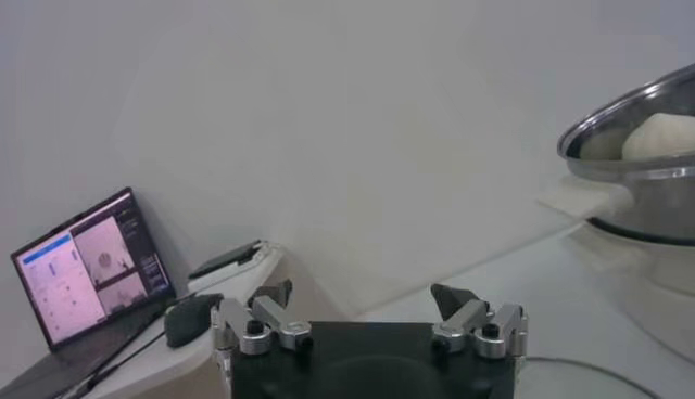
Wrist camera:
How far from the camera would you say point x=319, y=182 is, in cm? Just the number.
68.5

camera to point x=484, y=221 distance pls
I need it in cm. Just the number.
66.0

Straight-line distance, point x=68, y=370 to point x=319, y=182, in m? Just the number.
0.536

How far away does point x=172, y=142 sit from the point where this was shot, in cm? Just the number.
70.9

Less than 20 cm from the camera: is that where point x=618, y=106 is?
no

